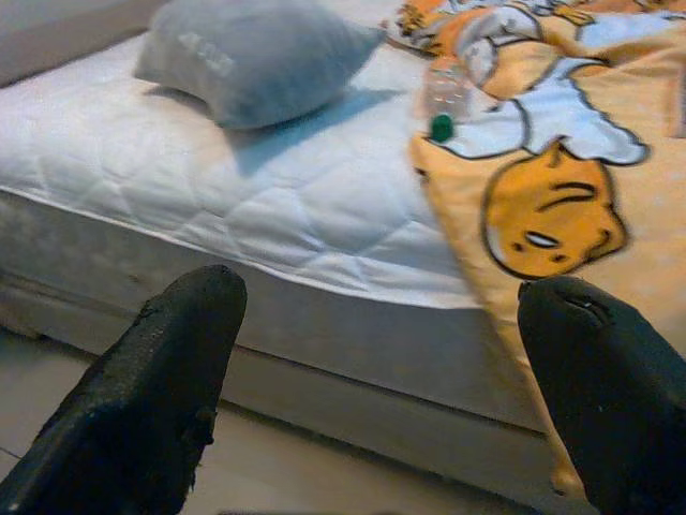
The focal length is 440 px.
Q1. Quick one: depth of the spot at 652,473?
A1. Around 6.1 cm.

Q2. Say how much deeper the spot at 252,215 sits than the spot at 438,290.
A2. Around 8.5 cm.

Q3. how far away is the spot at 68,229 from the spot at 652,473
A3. Around 84.3 cm.

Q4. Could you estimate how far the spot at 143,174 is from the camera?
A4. Around 62.5 cm.

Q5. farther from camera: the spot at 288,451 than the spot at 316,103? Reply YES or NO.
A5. YES.

